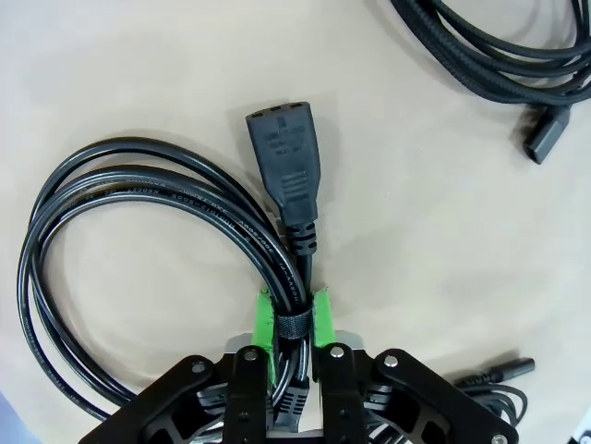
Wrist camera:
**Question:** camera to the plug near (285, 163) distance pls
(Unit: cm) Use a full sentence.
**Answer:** The plug near (285, 163) appears at a camera distance of 11.7cm.

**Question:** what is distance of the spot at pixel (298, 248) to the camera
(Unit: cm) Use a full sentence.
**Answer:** The estimated depth of the spot at pixel (298, 248) from the camera is 13.3cm.

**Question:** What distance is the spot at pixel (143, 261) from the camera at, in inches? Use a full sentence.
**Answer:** The spot at pixel (143, 261) sits 5.6in from the camera.

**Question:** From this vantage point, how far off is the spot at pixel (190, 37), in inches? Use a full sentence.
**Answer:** The distance between the lens and the spot at pixel (190, 37) is 4.5in.

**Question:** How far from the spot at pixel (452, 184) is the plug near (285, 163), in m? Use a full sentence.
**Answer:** The straight-line distance between the plug near (285, 163) and the spot at pixel (452, 184) is 0.079m.

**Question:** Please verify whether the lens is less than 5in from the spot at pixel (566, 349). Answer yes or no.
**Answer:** no

